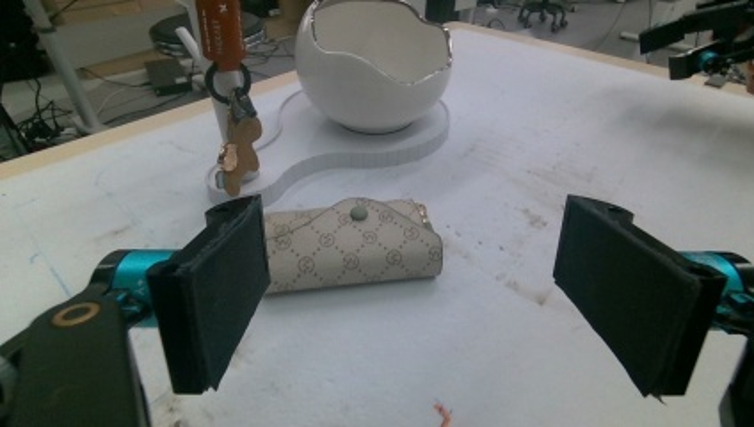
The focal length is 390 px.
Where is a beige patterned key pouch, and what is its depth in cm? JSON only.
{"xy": [356, 244], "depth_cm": 21.9}
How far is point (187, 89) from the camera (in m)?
1.941
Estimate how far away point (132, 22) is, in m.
1.512
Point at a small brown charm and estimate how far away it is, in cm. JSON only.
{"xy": [233, 134], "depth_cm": 25.0}
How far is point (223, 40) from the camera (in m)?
0.218
